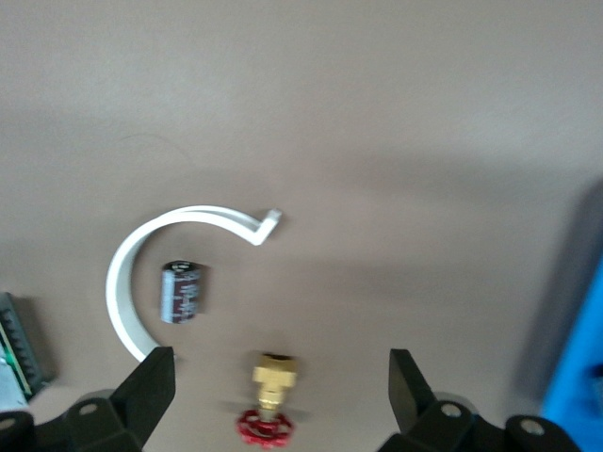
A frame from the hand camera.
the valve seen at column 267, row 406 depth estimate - 12.8 inches.
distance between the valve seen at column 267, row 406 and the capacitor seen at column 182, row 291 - 5.1 inches.
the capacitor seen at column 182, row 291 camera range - 12.1 inches.
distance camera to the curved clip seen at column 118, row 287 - 12.2 inches.
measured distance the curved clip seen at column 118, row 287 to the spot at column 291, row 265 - 5.9 inches.
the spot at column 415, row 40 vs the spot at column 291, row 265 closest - The spot at column 415, row 40.
